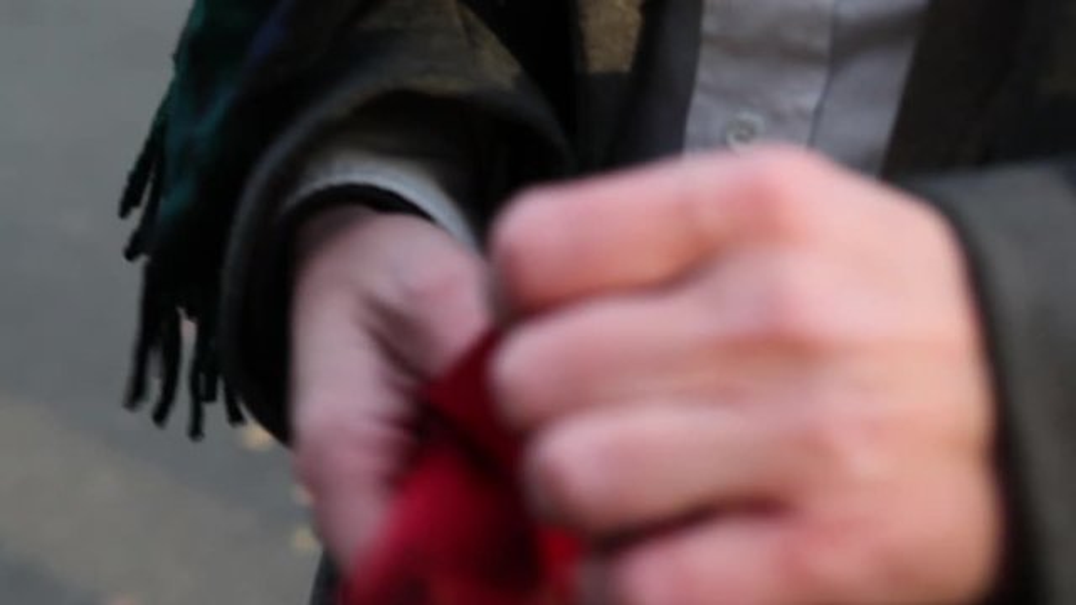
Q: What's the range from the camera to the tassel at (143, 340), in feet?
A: The depth is 4.0 ft.
